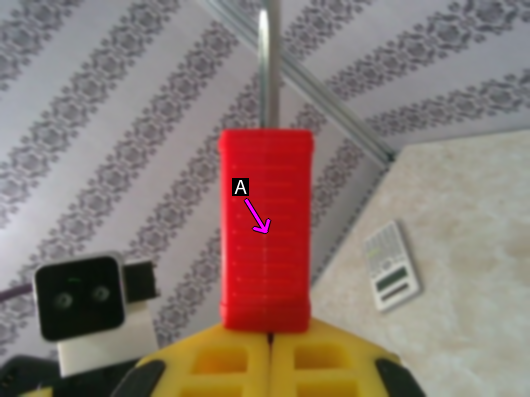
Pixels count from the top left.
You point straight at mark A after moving 0.0 inches left and 1.4 inches up.
